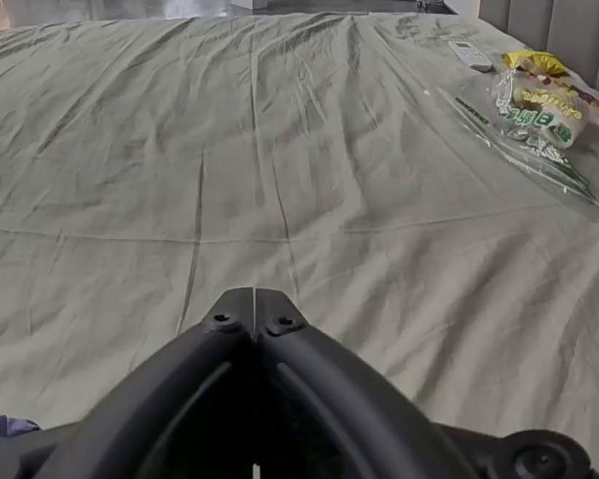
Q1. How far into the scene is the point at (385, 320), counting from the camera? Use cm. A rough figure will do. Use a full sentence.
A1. From the viewpoint of this photo, the point at (385, 320) is 30 cm away.

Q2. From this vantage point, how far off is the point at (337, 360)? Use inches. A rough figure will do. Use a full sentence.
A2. The camera is separated from the point at (337, 360) by 3 in.

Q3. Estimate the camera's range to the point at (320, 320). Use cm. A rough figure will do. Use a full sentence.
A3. Relative to the camera, the point at (320, 320) sits at a depth of 29 cm.

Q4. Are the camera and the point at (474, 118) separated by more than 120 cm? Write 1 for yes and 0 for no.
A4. 0

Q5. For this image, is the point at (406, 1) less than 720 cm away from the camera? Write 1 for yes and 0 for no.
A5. 1

